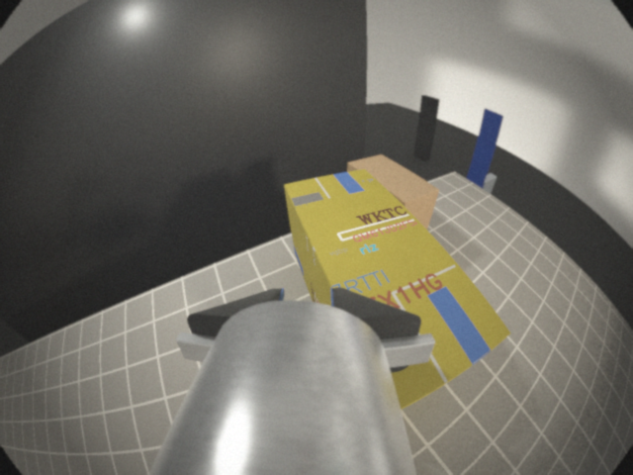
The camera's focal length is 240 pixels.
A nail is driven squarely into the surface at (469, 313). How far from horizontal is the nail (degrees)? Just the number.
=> 90
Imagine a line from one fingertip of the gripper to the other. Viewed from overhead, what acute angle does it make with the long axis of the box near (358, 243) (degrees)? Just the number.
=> 71
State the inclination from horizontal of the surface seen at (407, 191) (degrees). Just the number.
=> 0
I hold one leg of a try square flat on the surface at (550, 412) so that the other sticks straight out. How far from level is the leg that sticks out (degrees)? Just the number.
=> 90
